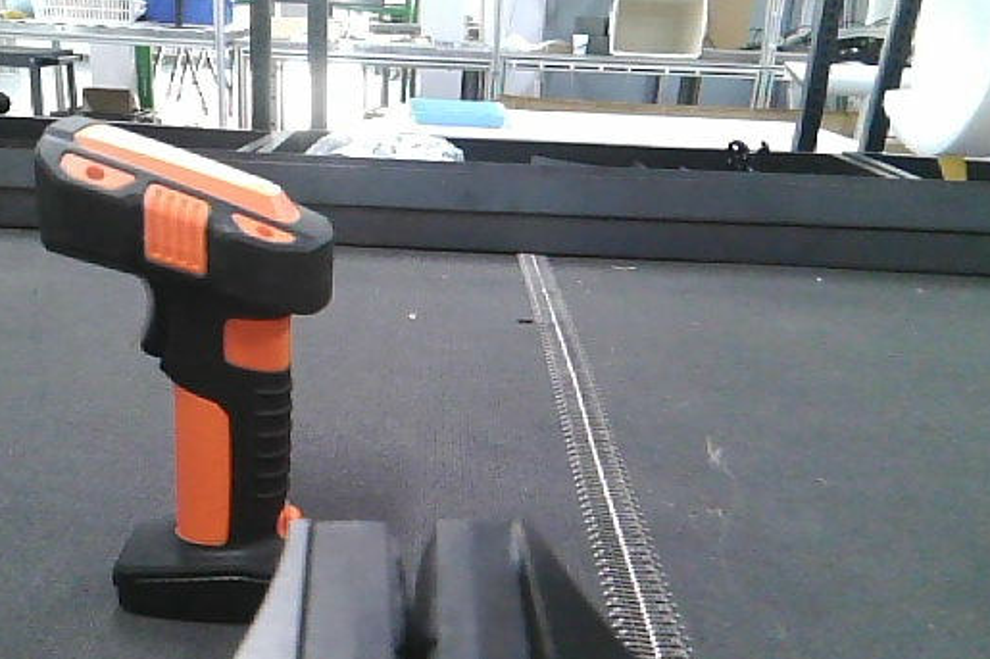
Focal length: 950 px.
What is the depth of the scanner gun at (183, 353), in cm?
36.2
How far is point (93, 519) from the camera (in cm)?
44.0
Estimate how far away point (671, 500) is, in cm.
47.9
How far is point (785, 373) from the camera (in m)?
0.65
